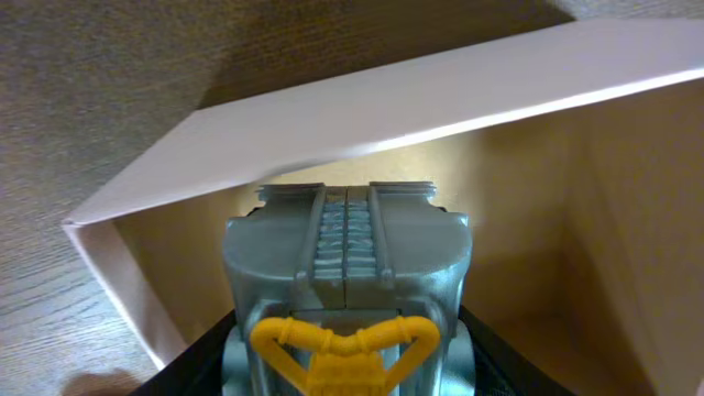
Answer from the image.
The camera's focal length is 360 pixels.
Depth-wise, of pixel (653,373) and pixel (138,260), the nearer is pixel (138,260).
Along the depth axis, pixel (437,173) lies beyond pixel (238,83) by 3.0 cm.
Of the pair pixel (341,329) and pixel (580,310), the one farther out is pixel (580,310).
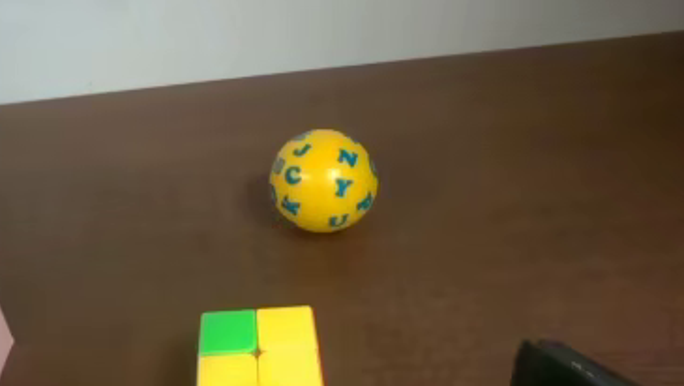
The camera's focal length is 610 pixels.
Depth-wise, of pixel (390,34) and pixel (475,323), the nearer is pixel (475,323).
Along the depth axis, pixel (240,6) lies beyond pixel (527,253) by 18.5 cm.
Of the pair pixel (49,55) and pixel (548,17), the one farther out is pixel (548,17).
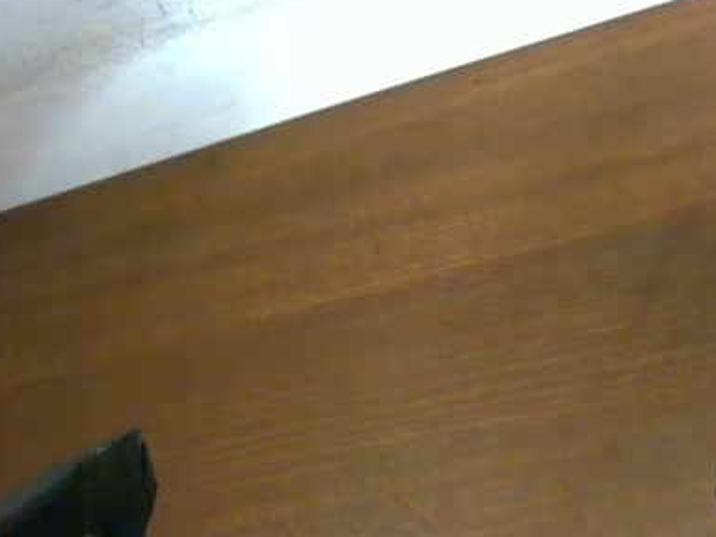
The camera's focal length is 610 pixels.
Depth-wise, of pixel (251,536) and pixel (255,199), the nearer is pixel (251,536).
